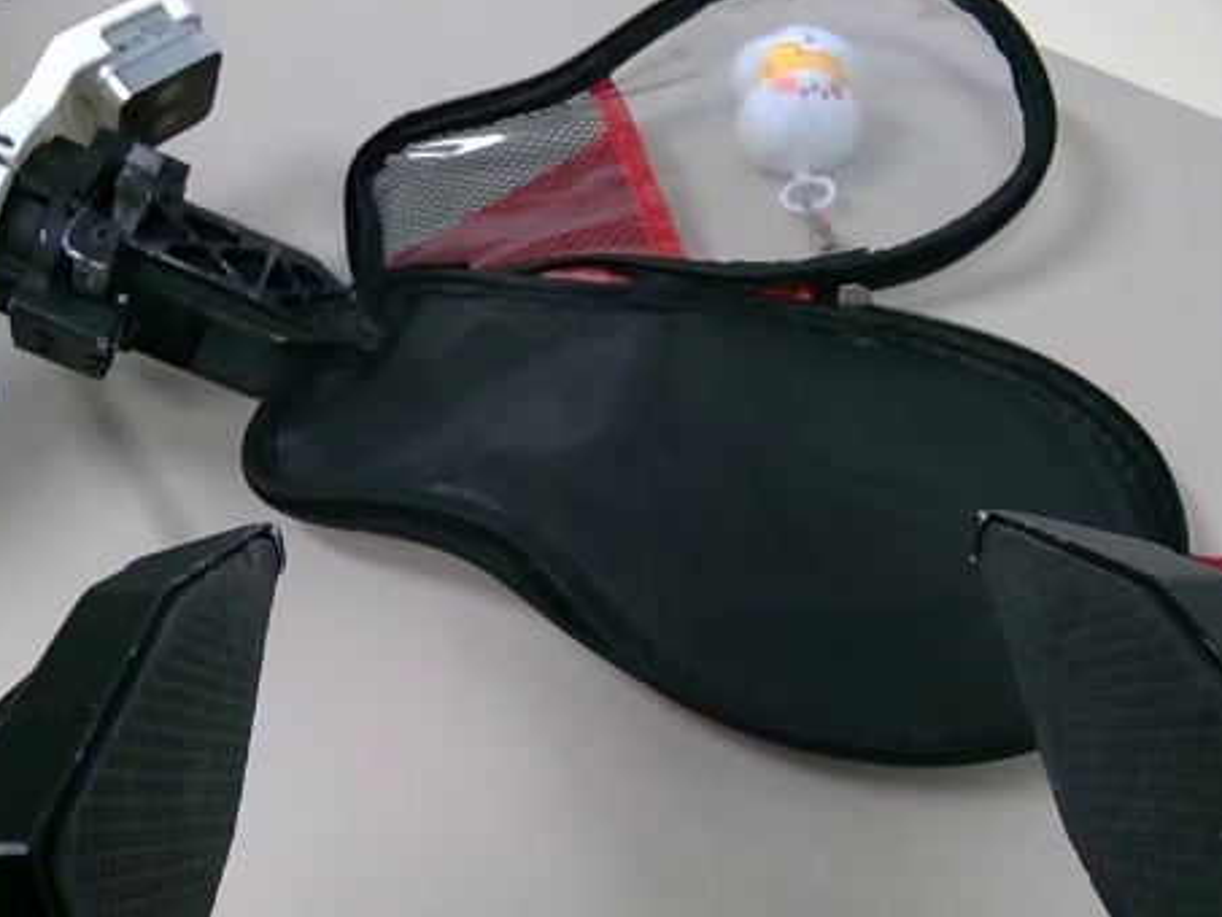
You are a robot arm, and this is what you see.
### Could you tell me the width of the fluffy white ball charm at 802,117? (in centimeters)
About 4.9 cm, judging by the image.

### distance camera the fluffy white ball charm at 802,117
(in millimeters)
It's about 418 mm away.

